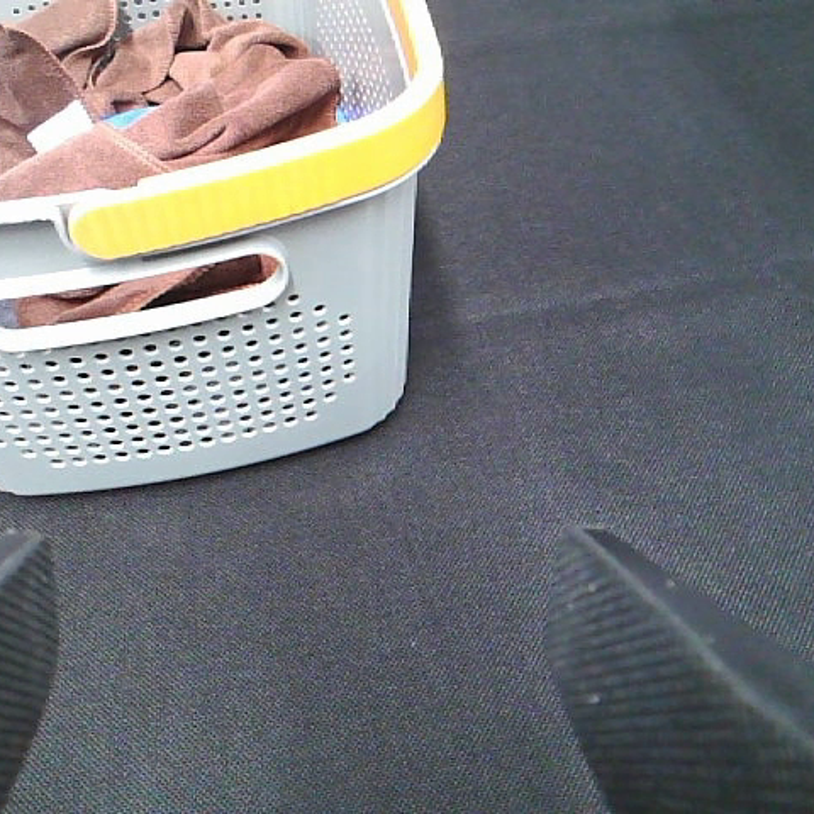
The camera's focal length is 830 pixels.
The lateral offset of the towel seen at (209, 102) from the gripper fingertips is 4 cm left.
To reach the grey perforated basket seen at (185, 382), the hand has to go left.
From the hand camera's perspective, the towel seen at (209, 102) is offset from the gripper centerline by 5 cm up.
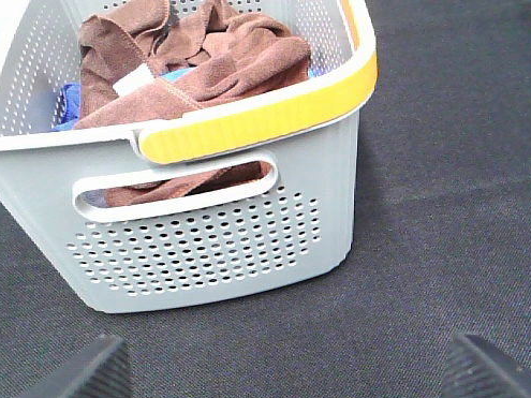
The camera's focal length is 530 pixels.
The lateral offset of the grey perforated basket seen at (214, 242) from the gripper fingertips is 5 cm left.
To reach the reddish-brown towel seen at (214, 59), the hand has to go left.
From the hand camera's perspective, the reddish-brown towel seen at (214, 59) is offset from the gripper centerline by 5 cm up.
